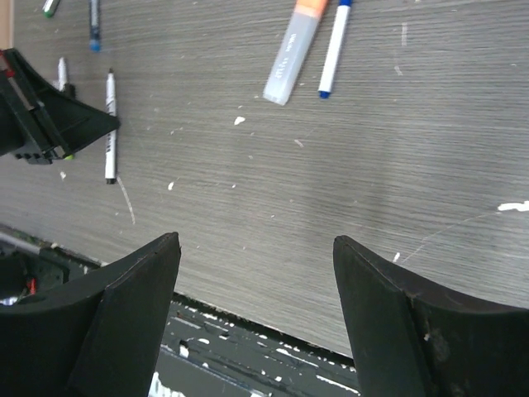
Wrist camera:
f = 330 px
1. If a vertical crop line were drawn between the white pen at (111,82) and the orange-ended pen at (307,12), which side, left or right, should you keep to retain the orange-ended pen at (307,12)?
Right.
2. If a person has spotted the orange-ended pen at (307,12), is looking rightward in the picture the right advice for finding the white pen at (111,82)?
No.
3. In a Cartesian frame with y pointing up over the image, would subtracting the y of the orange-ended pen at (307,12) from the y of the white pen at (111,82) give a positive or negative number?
Negative.
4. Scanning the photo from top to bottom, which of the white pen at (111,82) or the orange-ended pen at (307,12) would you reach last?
The white pen.
